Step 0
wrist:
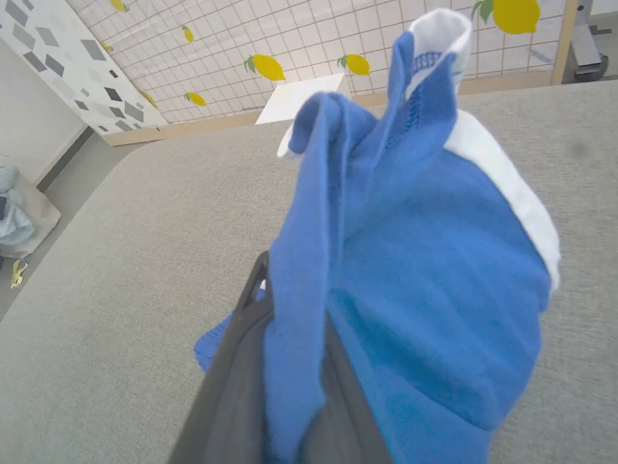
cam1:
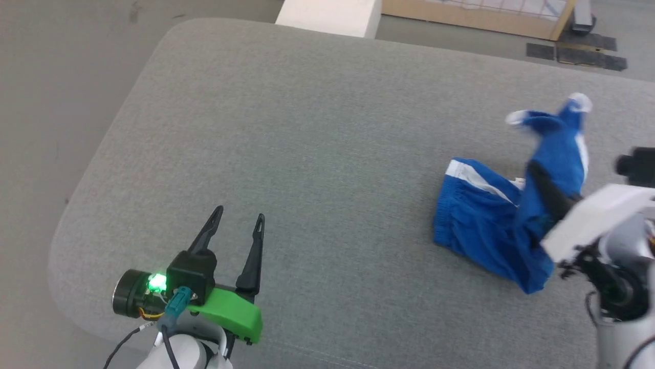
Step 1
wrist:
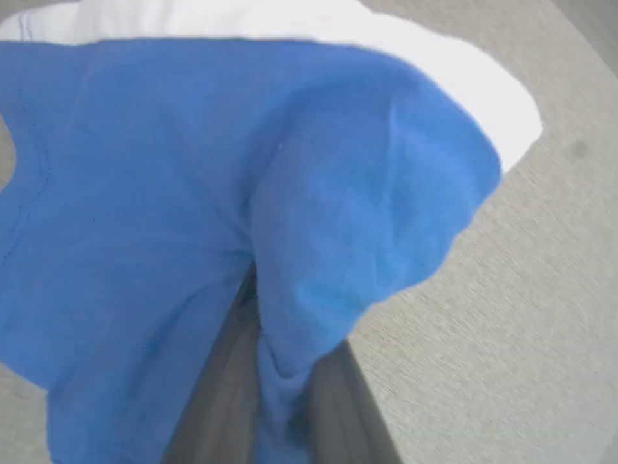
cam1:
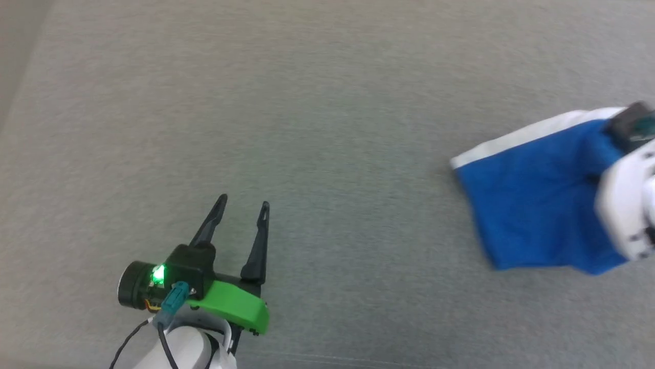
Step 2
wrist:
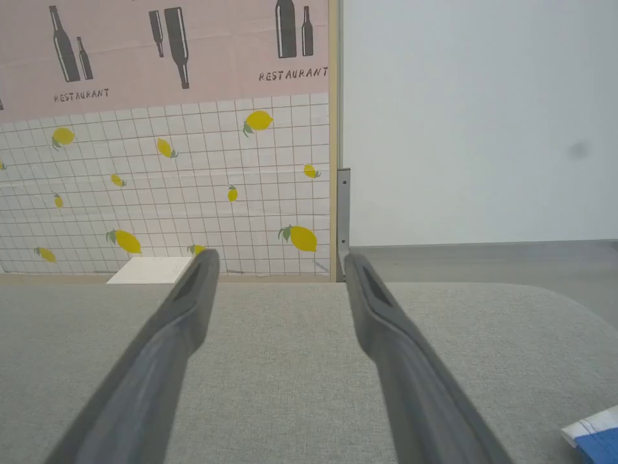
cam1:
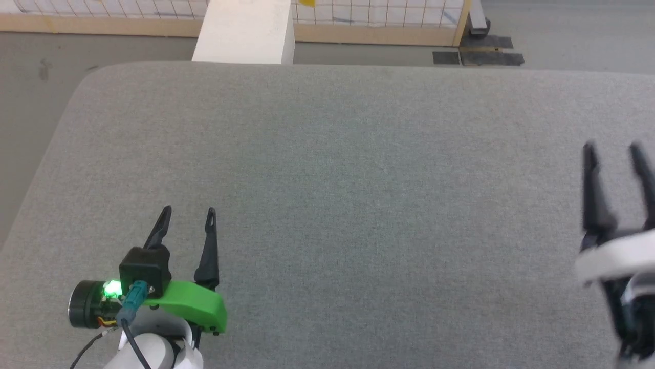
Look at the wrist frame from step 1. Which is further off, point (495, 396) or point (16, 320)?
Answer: point (495, 396)
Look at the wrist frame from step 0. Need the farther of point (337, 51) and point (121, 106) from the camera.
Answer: point (121, 106)
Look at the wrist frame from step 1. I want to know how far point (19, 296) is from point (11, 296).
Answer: 0.4 centimeters
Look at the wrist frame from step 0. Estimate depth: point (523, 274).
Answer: 14.6 centimeters
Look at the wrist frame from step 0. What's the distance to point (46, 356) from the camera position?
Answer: 33.7 centimeters
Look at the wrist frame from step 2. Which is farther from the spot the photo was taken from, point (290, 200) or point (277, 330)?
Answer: point (290, 200)
